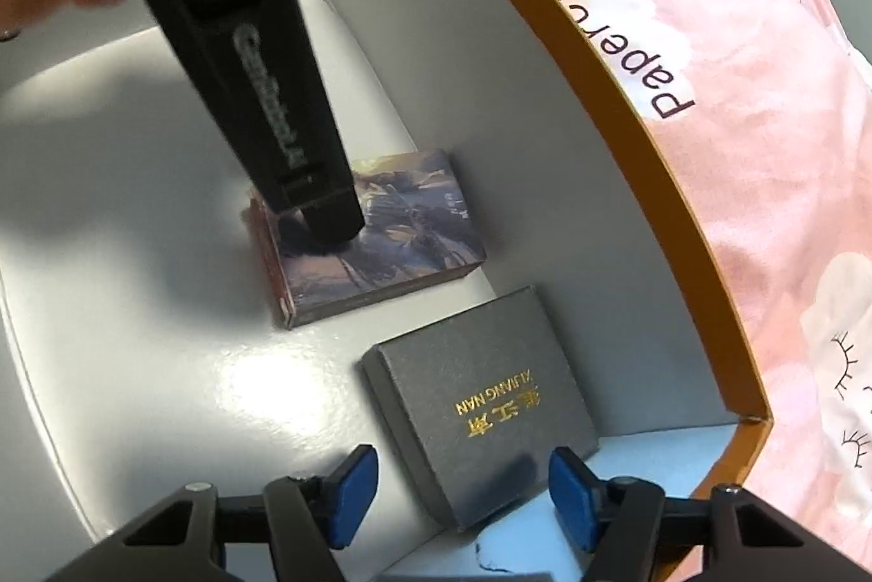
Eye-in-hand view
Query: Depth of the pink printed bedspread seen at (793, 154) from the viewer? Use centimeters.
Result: 21.6 centimeters
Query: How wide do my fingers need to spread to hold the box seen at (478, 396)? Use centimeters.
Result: 7.7 centimeters
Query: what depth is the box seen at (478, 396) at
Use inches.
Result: 7.0 inches
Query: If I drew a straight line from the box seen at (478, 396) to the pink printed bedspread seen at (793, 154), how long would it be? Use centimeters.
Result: 23.3 centimeters
